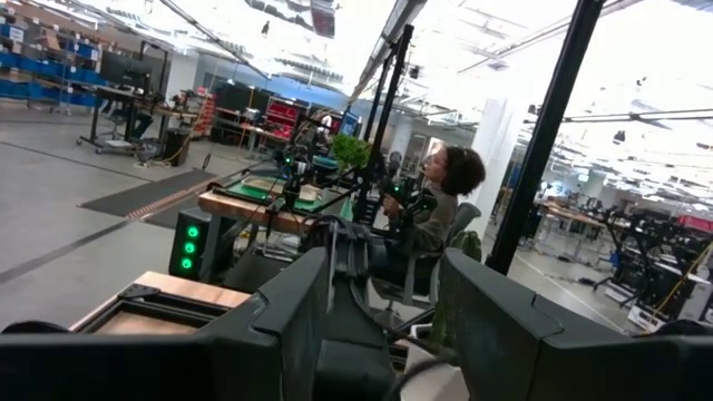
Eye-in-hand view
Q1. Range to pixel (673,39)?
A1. ~3.15 metres

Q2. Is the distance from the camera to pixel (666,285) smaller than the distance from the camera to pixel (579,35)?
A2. nope

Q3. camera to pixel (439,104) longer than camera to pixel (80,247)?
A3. yep

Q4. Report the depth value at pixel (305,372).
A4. ~0.08 metres

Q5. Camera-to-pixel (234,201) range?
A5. ~1.85 metres

